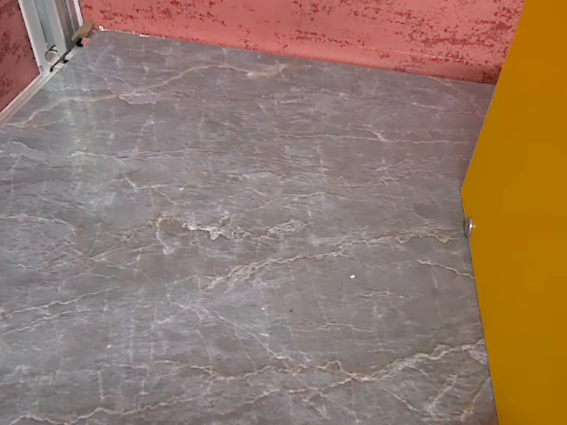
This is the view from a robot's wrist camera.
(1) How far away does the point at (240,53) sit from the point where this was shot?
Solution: 42.1 centimeters
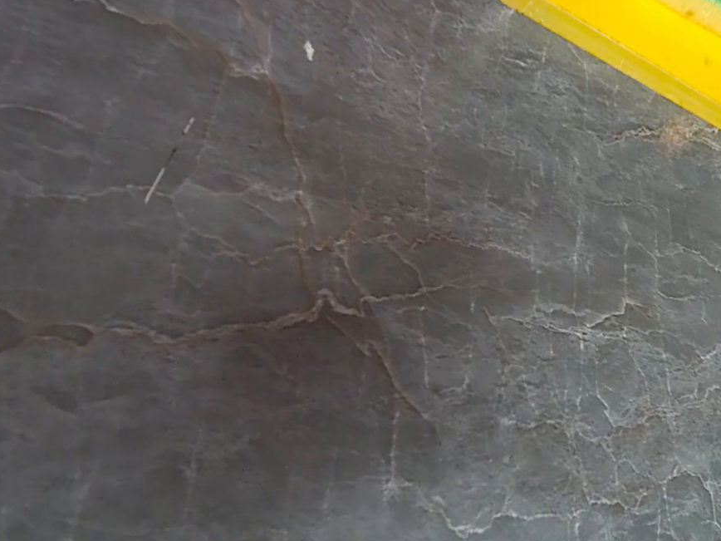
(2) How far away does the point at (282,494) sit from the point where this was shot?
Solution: 16.3 centimeters
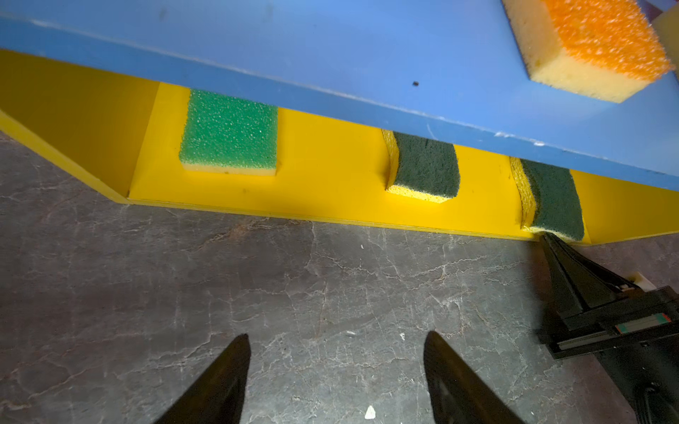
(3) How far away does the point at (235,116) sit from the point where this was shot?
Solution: 18.9 centimeters
